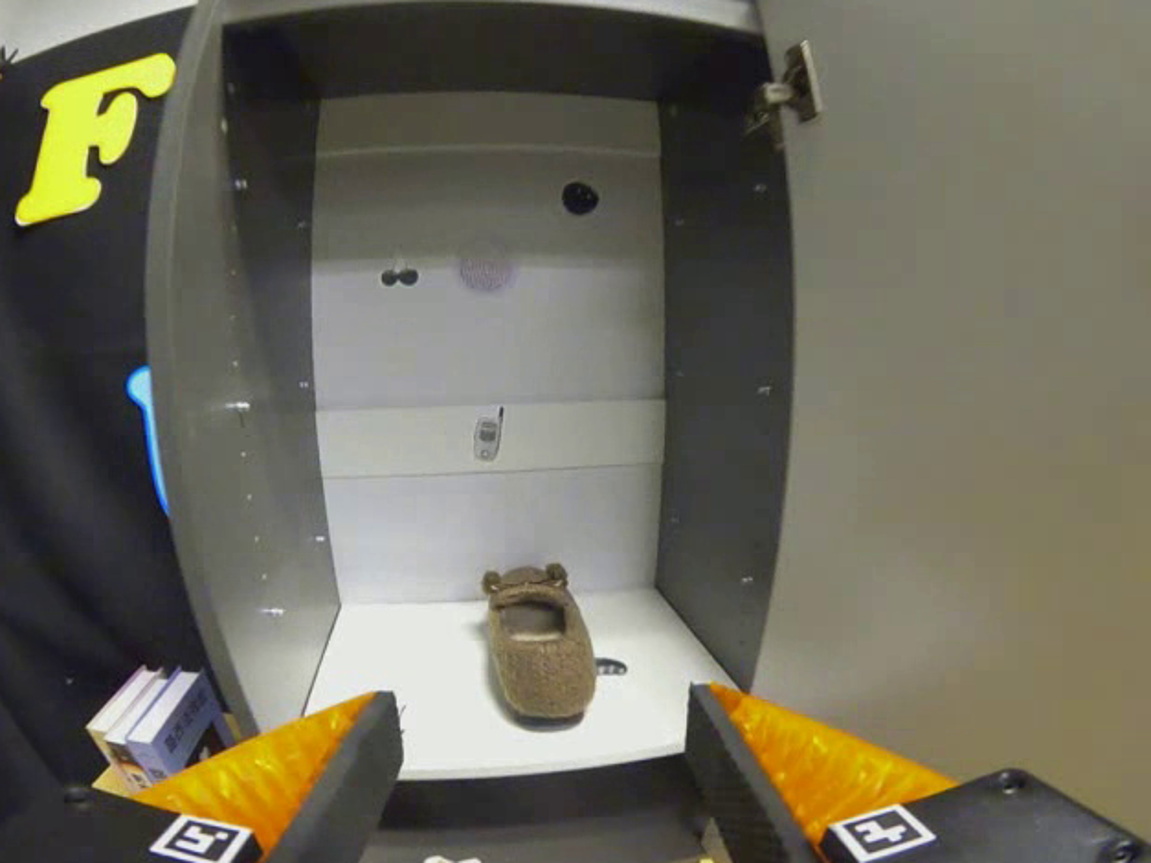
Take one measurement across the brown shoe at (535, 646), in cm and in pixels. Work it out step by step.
Real size: about 7.4 cm
Endpoints: (488, 653), (590, 639)
Size in pixels = sqrt((590 - 488)^2 + (653 - 639)^2) = 103 px
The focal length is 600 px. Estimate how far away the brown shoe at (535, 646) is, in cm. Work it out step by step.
Distance = focal length * real size / size in pixels = 600 * 7.4 / 103 = 43.1 cm
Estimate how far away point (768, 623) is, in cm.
36.2
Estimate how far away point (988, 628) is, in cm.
18.6
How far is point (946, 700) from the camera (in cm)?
20.1
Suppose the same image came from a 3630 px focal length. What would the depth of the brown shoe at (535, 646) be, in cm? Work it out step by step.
Distance = focal length * real size / size in pixels = 3630 * 7.4 / 103 = 260.8 cm
